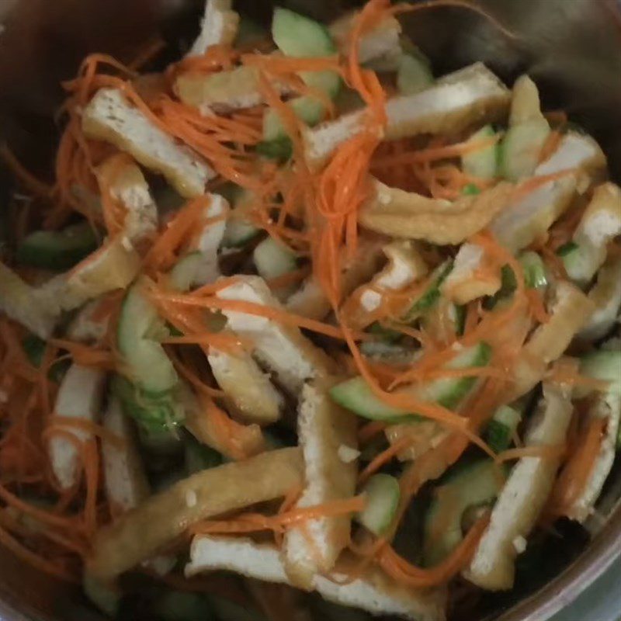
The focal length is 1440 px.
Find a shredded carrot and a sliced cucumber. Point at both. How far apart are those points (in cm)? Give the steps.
Shredded carrot: pixel (280, 518), depth ≈ 35.7 cm
Sliced cucumber: pixel (426, 393), depth ≈ 35.9 cm
Offset across the image ≈ 4.8 cm
Depth offset = 35.9 - 35.7 = 0.2 cm
Distance = √(offset across the image² + depth offset²) = √(4.8² + 0.2²) = 4.8 cm
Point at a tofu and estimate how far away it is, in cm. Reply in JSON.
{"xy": [522, 494], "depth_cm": 35.7}
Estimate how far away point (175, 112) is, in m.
0.393
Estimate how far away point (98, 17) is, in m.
0.405
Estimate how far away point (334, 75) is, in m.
0.388
